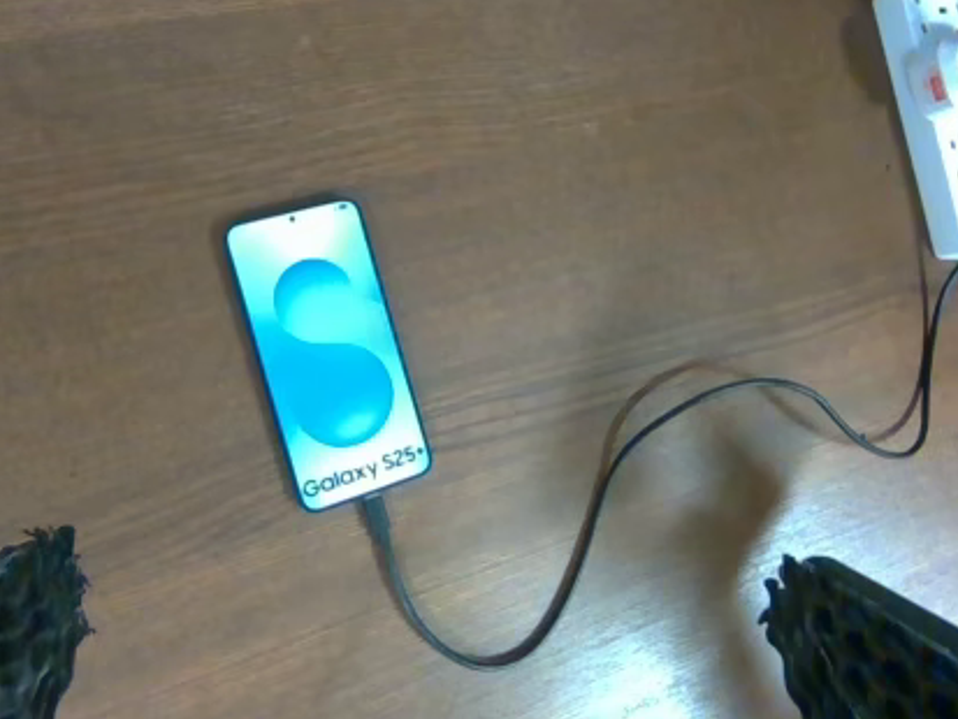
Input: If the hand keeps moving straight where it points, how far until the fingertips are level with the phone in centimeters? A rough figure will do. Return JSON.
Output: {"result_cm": 28}
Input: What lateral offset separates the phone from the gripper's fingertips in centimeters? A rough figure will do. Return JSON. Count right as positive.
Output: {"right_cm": -5}
